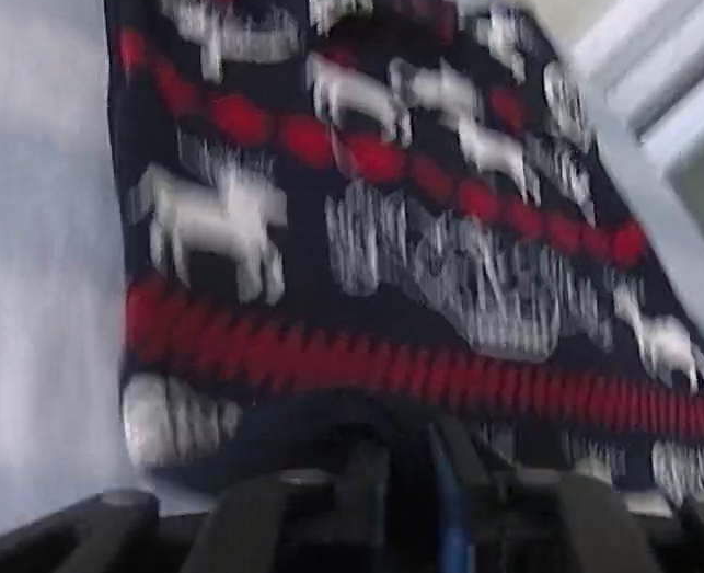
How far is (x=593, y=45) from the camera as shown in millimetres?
827

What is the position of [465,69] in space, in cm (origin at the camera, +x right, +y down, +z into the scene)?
(6.6, -12.6, 46.3)

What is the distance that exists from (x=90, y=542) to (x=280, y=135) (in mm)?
261

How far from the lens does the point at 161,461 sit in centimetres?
20.9

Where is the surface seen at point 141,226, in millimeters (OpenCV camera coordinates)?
(-65, -18, 247)

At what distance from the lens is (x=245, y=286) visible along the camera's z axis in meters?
0.265

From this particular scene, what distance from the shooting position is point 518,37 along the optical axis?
53.7 cm

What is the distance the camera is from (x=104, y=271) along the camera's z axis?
0.798ft

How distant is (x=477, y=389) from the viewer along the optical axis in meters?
0.309

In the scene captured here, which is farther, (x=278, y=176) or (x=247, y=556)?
(x=278, y=176)

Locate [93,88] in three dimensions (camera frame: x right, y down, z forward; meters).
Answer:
(-0.098, -0.073, 0.290)

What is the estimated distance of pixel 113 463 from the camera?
0.206 meters

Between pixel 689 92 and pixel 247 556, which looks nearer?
pixel 247 556

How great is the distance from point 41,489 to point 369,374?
124mm

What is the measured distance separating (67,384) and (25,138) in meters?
0.091

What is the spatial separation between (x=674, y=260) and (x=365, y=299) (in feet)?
1.151

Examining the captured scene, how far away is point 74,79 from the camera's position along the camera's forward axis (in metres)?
0.286

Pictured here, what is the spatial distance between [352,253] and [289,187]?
35 millimetres

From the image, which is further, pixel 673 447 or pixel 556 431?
pixel 673 447

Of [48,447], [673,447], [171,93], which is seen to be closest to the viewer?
[48,447]

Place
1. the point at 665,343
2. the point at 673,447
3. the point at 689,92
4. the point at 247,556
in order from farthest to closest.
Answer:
1. the point at 689,92
2. the point at 665,343
3. the point at 673,447
4. the point at 247,556

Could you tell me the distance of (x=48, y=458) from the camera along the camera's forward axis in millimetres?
195

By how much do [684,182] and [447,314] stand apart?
21.14 inches
